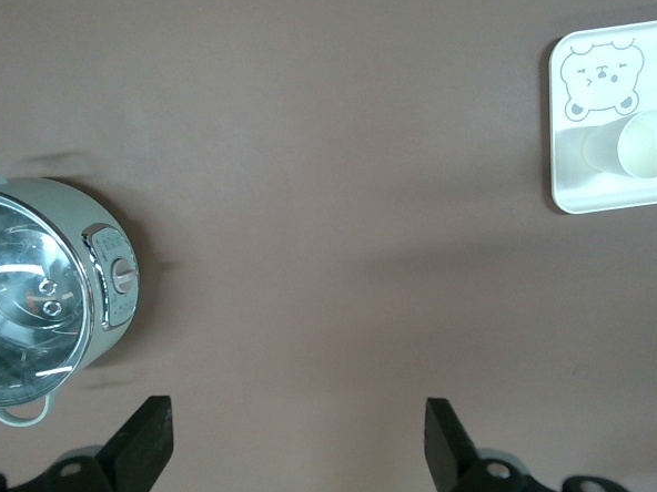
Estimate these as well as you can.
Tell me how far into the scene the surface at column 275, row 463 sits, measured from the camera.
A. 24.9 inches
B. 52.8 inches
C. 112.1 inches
A
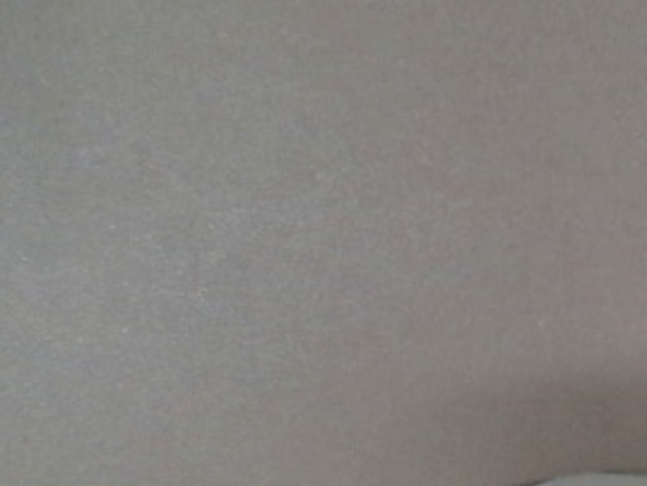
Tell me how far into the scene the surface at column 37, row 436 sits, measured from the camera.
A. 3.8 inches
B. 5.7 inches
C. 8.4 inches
C
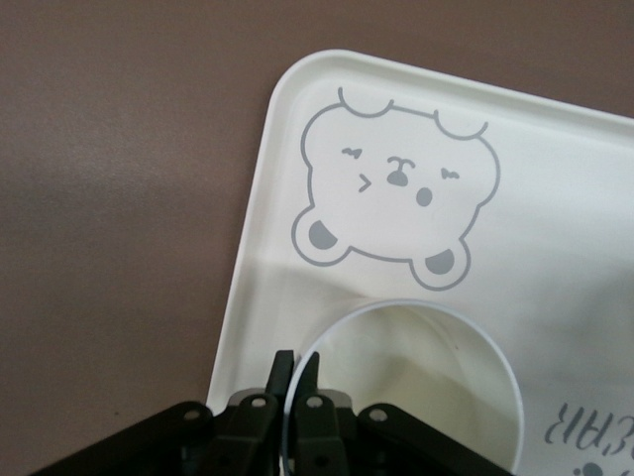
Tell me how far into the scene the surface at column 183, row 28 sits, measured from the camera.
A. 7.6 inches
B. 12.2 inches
A
